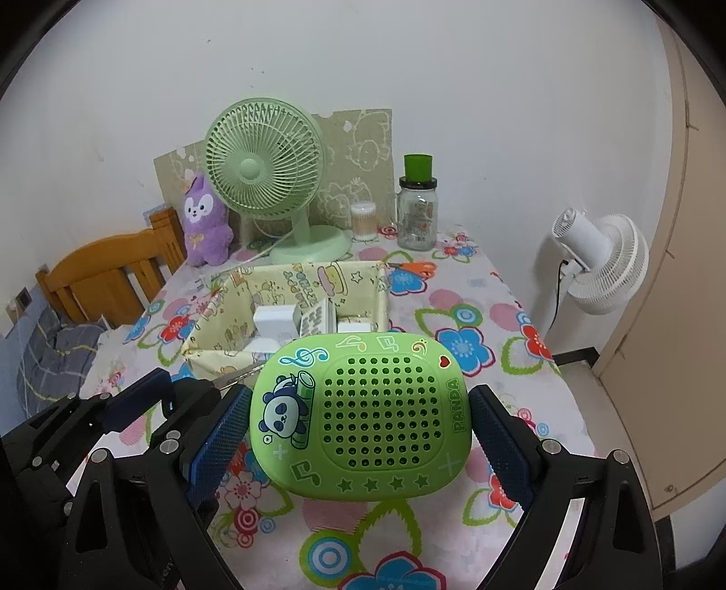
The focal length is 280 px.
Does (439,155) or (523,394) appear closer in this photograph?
(523,394)

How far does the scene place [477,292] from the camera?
429 mm

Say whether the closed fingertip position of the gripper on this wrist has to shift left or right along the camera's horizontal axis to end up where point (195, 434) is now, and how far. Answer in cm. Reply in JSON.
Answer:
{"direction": "left", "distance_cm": 5.5}

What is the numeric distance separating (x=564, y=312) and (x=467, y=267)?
750mm

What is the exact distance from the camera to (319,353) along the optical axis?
12.0 cm

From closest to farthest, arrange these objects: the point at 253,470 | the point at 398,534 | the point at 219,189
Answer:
1. the point at 398,534
2. the point at 253,470
3. the point at 219,189

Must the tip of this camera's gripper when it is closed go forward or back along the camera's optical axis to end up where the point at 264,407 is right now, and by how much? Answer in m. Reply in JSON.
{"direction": "back", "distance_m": 0.024}

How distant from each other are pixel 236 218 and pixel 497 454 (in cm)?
71.6

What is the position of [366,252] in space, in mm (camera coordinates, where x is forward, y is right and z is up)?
(556, 11, 119)

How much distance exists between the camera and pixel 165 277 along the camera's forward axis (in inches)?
28.05

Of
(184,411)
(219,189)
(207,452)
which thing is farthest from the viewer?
(219,189)

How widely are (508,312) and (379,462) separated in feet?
1.207

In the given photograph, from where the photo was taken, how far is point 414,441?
98 mm

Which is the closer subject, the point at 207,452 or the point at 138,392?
the point at 207,452

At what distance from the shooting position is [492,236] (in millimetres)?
688

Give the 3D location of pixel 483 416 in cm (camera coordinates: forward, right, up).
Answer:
(9.4, 4.7, -4.0)

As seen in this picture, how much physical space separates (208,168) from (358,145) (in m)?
0.325

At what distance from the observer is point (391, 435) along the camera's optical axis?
0.100 m

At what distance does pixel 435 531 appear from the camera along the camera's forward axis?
17.9 cm

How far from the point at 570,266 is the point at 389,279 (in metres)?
0.498

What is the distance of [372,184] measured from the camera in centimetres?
60.2

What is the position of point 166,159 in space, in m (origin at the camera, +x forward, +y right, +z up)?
(0.502, -0.492, 0.385)

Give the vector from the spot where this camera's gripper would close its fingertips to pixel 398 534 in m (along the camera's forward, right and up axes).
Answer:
(0.052, 0.031, -0.155)

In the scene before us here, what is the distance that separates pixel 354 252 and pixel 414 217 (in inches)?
5.52

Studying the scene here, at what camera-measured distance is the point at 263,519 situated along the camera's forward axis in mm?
194

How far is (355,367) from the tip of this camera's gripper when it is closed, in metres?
0.018

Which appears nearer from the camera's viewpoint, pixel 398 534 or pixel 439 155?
pixel 398 534
